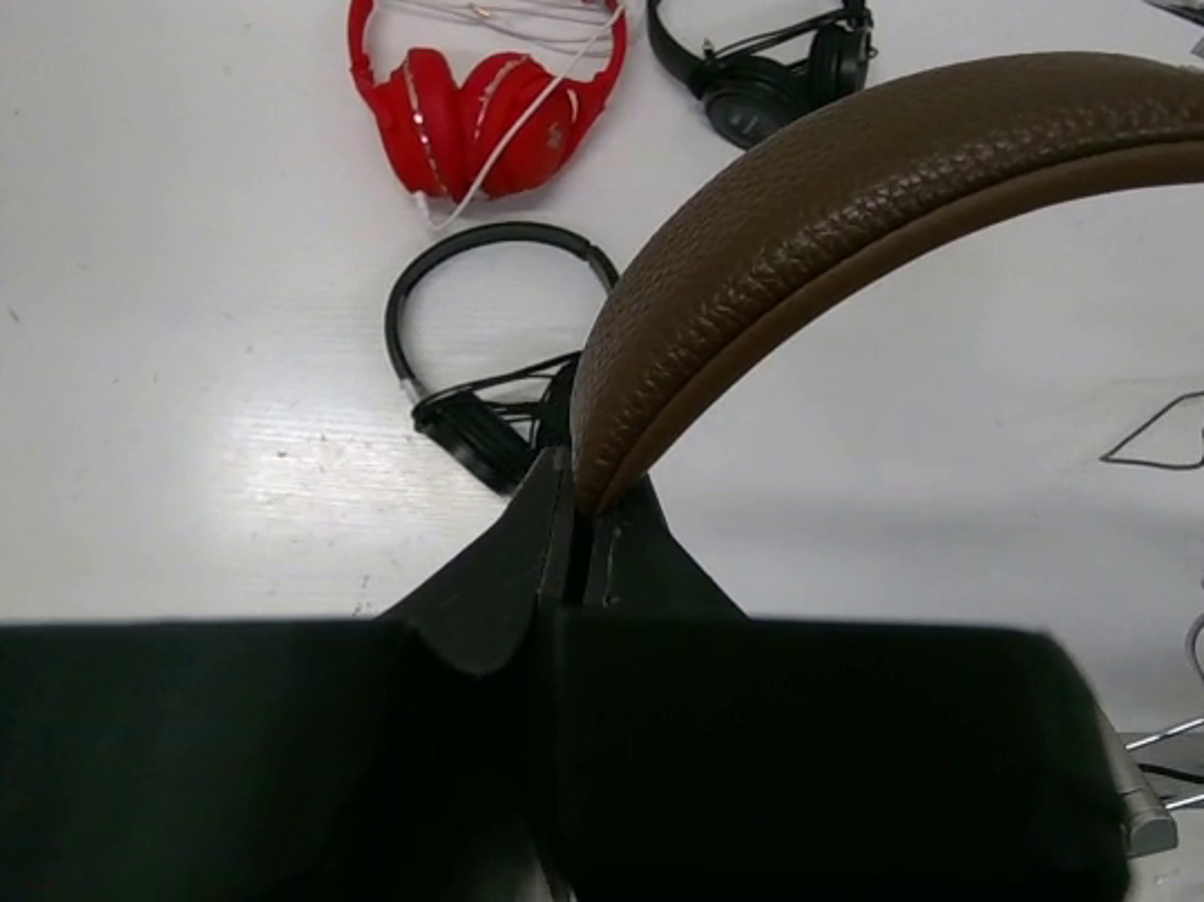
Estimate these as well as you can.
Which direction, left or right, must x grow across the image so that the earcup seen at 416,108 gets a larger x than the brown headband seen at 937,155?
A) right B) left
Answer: B
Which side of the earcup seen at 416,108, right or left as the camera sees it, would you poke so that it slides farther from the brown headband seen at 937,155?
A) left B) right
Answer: B
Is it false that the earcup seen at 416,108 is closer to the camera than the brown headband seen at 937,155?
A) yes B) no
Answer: A
